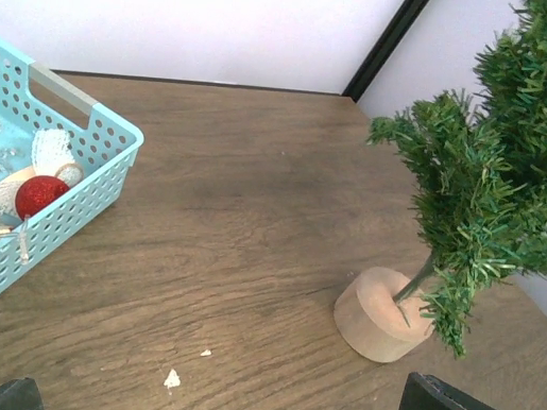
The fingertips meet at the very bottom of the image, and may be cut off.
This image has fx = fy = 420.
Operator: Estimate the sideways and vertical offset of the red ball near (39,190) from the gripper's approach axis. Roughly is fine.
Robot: left 15 cm and down 3 cm
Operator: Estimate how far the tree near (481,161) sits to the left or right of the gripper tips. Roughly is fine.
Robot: right 18 cm
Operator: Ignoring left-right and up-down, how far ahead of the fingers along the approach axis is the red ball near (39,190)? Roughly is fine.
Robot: 26 cm
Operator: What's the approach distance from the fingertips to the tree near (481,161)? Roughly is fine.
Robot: 22 cm
